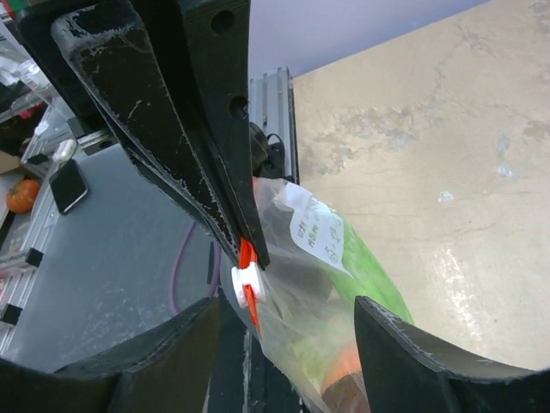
[request] Please tell me the depth of the slider near column 245, row 286 as seen from the camera.
[reply] about 15.3 cm
[request] Estimate the camera's range to the spot at pixel column 174, row 311.
[reply] about 50.0 cm
[request] What's the camera depth reading for the spot at pixel column 76, row 301?
[reply] about 59.9 cm
[request] Of the spot at pixel column 168, row 52 and the spot at pixel column 98, row 209, which lies nearer to the camera?
[reply] the spot at pixel column 168, row 52
[request] checking depth order, the spot at pixel column 368, row 212 or the spot at pixel column 216, row 194 nearer the camera?
[reply] the spot at pixel column 216, row 194
[request] How much distance separates the camera from the spot at pixel column 65, row 194?
[reply] about 78.2 cm
[request] Tell me the distance between the spot at pixel column 76, row 301 and the slider near column 245, row 286.
[reply] about 55.1 cm
